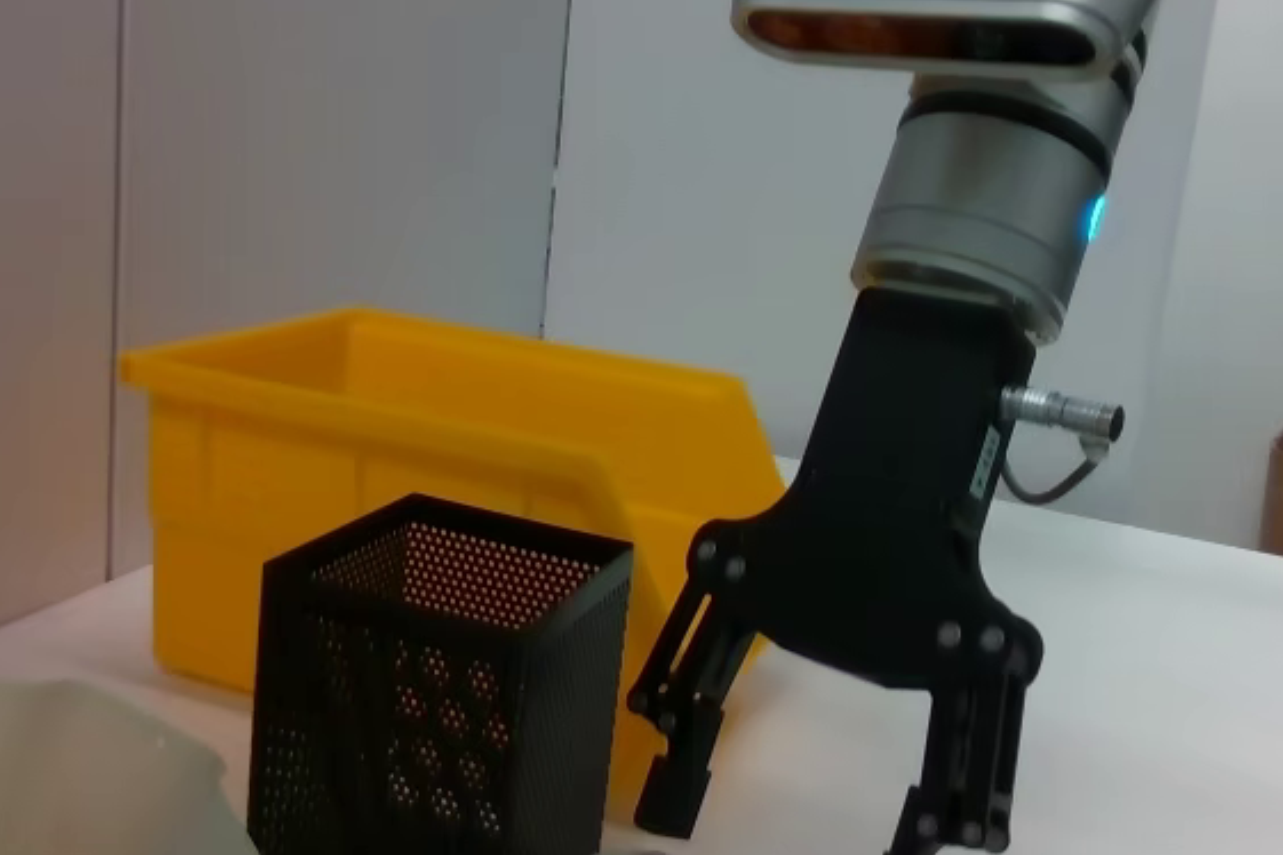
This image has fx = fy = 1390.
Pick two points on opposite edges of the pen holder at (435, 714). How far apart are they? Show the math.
True span ≈ 9.5 cm
Opposite edges: (255, 688), (614, 713)
Span in pixels = √((614 - 255)² + (713 - 688)²) = 360 px
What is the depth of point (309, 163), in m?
0.675
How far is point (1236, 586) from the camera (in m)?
0.734
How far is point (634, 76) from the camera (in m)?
0.908
